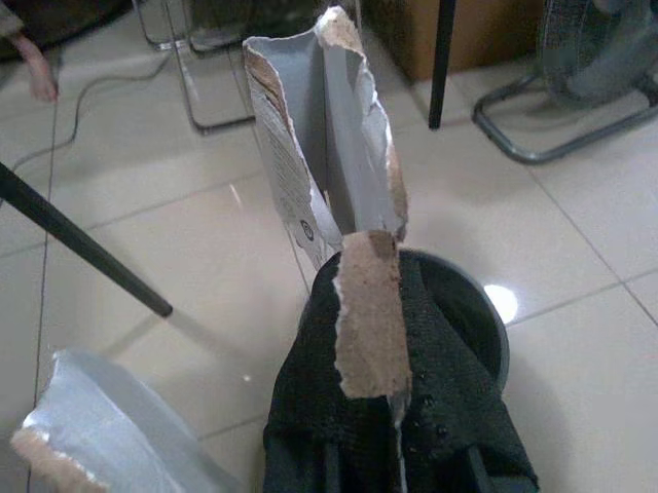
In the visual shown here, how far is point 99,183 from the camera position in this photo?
40.55 inches

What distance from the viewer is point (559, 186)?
89.6 centimetres

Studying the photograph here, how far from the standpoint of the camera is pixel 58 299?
2.866ft

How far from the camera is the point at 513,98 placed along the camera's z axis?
1.036 m

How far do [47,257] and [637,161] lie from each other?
4.342 feet

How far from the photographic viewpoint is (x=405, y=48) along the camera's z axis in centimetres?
107.0

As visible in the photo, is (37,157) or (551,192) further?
(37,157)

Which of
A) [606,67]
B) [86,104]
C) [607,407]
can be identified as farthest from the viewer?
[86,104]

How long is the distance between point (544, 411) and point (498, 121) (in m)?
0.660

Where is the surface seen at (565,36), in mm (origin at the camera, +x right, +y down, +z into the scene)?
(403, -362, 718)

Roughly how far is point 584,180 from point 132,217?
1.013m

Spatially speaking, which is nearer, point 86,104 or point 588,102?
point 588,102

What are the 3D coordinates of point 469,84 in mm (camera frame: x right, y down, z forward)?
(354, -418, 1079)

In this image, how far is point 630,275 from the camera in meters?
0.783

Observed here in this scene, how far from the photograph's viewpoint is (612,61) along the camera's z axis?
2.612ft

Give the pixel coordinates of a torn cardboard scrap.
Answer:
(324,135)

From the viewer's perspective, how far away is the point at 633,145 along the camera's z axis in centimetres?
92.8

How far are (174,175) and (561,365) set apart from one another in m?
0.918
